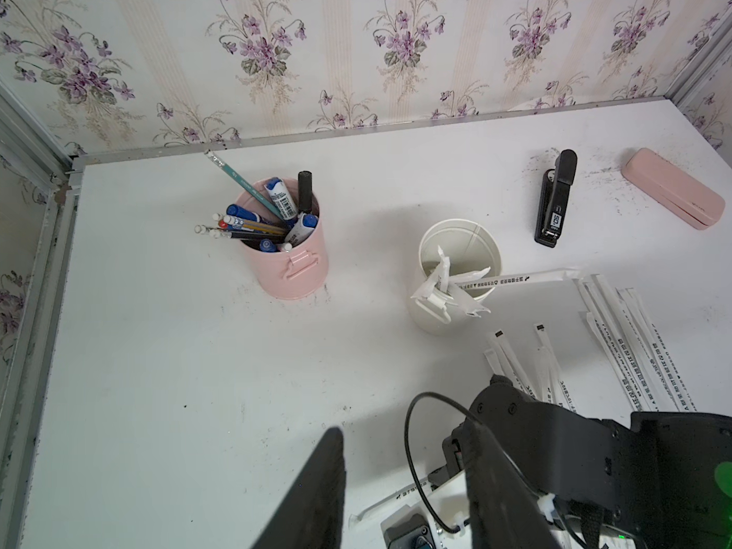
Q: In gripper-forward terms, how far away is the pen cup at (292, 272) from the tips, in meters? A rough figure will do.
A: 0.27 m
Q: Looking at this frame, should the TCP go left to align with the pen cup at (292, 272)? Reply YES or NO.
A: YES
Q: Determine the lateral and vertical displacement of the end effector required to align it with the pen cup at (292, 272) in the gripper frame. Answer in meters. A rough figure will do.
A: left: 0.13 m and down: 0.11 m
